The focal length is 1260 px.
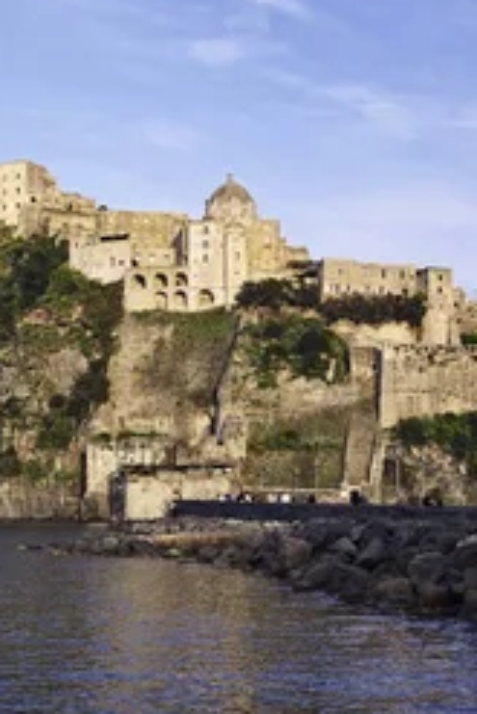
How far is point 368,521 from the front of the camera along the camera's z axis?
55.2 metres

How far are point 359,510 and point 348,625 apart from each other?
33.9 metres

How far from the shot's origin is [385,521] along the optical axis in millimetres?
53622

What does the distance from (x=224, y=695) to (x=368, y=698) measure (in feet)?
7.90

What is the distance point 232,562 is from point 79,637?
31.7 meters

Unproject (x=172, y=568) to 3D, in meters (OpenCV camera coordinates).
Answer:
(-3.18, 10.25, 60.11)

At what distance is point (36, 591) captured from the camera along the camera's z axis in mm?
44034

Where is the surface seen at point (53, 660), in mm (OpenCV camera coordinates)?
(-3724, 6171, 25277)

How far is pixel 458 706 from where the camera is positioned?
19.3 meters

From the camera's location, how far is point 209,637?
95.8 ft

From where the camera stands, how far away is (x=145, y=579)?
51.2 m

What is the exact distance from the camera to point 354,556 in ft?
157

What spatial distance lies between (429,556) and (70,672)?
1823cm

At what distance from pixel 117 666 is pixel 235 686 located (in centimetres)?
373

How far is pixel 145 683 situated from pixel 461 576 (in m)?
16.9

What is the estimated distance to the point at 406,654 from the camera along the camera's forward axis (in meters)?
25.9

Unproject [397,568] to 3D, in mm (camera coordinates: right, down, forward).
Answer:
(5487, 7345, 42690)

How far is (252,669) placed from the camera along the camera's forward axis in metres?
23.8
